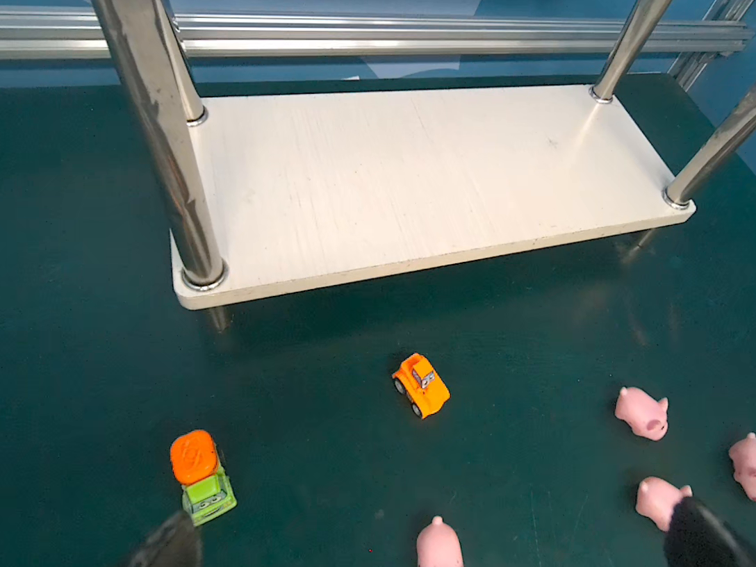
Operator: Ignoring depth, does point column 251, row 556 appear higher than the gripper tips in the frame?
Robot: No.
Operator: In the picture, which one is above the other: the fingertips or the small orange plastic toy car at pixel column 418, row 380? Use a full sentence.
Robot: In the picture, the small orange plastic toy car at pixel column 418, row 380 is above the fingertips.
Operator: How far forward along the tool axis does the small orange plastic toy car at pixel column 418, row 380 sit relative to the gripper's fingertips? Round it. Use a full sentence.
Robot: Depth-wise, along the approach, the small orange plastic toy car at pixel column 418, row 380 lies in front of the fingers by 9 inches.
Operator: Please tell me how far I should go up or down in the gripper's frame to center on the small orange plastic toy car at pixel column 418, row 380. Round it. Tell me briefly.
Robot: Go 6 inches down.
